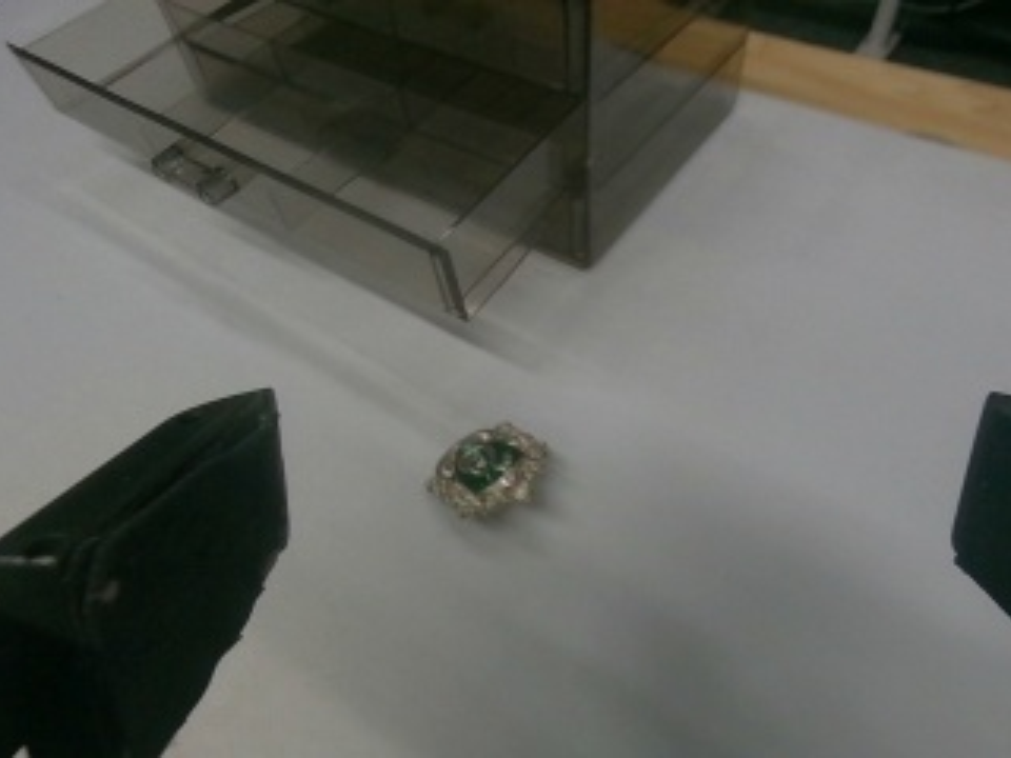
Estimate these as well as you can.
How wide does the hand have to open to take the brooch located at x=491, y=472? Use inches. 1.2in
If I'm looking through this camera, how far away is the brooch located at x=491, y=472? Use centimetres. 20.7cm
